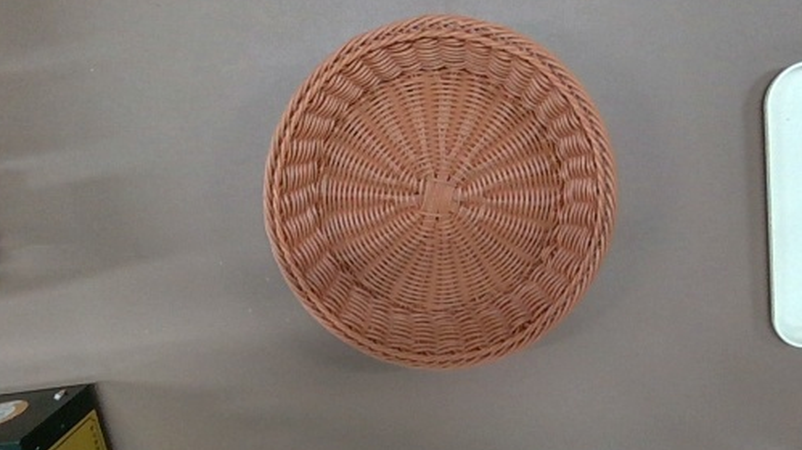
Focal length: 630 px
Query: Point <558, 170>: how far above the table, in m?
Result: Approx. 0.018 m.
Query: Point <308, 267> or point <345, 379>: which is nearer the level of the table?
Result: Point <345, 379>.
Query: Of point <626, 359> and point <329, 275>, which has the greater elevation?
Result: Point <329, 275>.
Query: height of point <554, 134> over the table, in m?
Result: Approx. 0.024 m.
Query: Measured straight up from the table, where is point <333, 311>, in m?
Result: Approx. 0.047 m.
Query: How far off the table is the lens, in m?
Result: Approx. 0.572 m.
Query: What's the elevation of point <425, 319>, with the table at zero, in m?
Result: Approx. 0.018 m.
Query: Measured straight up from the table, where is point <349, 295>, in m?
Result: Approx. 0.025 m.
